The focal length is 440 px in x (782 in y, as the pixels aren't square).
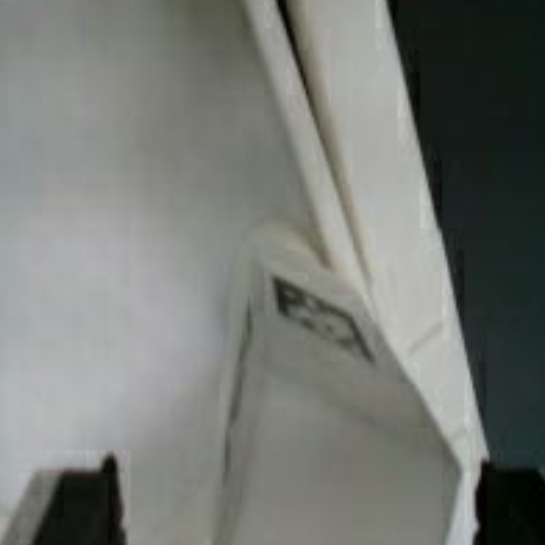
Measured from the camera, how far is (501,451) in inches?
6.54

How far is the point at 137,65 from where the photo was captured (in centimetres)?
13.8

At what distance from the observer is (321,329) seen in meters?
0.085

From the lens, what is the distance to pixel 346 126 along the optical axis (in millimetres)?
119

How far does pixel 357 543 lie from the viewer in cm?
6.6

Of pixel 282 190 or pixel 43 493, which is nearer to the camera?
pixel 43 493

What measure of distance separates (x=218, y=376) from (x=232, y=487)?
8.7 cm

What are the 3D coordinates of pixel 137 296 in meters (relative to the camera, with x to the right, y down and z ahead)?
(-0.045, 0.004, 0.147)

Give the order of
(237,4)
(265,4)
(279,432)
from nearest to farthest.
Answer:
(279,432) → (265,4) → (237,4)

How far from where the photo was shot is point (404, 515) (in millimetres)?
67

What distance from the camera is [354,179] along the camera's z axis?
12.1cm

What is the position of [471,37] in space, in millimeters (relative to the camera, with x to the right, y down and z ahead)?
(66, -44, 147)

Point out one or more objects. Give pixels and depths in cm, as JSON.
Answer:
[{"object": "leg", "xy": [329, 379], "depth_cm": 7.0}]

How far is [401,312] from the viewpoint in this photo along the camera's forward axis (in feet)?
0.417

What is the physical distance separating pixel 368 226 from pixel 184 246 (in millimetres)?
61

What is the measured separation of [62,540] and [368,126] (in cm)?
9.0

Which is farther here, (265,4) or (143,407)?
(143,407)

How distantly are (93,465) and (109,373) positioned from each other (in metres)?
0.020
